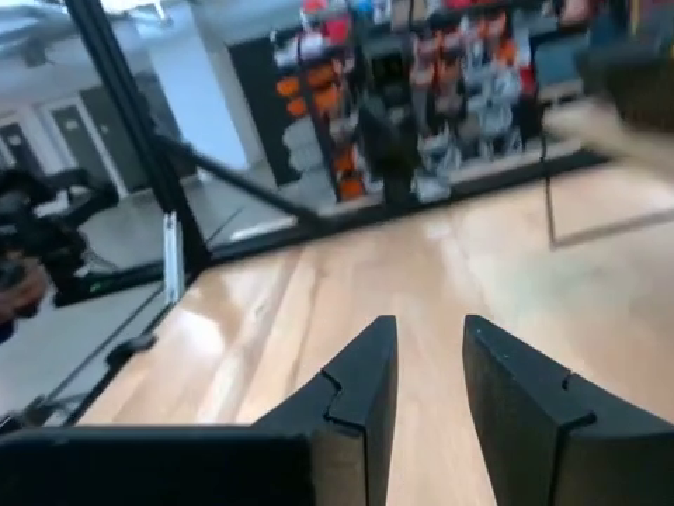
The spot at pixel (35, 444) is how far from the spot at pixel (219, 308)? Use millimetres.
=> Just about 616 mm.
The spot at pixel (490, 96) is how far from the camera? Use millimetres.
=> The spot at pixel (490, 96) sits about 2118 mm away.
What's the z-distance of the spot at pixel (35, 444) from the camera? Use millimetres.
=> Roughly 38 mm from the viewpoint.
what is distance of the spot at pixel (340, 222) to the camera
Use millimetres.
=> It's roughly 760 mm from the lens.
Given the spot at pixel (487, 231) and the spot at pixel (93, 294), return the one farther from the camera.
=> The spot at pixel (93, 294), it's more distant.
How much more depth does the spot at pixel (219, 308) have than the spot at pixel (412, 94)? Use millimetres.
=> Close to 83 mm.
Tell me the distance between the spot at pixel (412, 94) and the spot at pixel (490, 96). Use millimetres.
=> My estimate is 1783 mm.
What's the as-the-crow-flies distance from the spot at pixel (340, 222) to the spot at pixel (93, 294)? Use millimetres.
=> That's roughly 462 mm.
